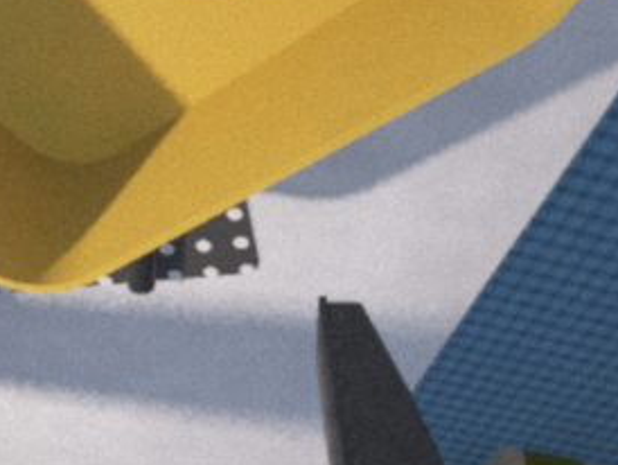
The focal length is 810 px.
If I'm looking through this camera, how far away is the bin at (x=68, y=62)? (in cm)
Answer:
31.9 centimeters, roughly.
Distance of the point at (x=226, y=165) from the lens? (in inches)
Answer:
11.1 inches.
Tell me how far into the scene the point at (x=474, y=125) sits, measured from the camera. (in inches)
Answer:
Roughly 13.7 inches.
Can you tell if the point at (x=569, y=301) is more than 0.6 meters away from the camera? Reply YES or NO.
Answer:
YES.
